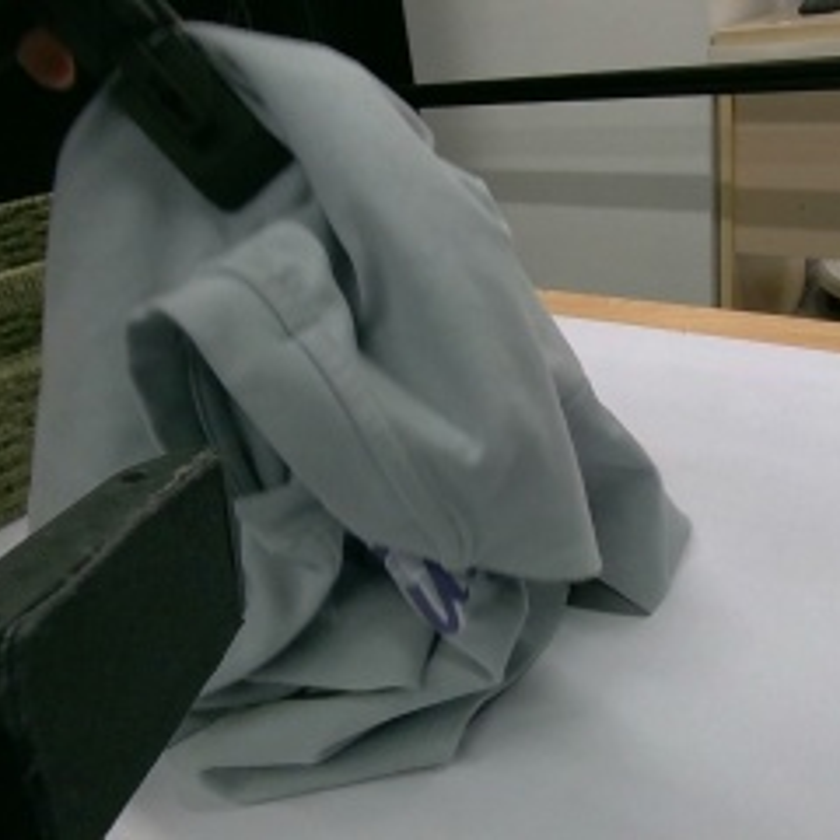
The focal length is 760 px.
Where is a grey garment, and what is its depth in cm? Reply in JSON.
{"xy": [313, 334], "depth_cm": 17.5}
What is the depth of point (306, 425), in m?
0.174
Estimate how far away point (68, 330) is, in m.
0.202
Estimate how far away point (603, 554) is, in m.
0.278
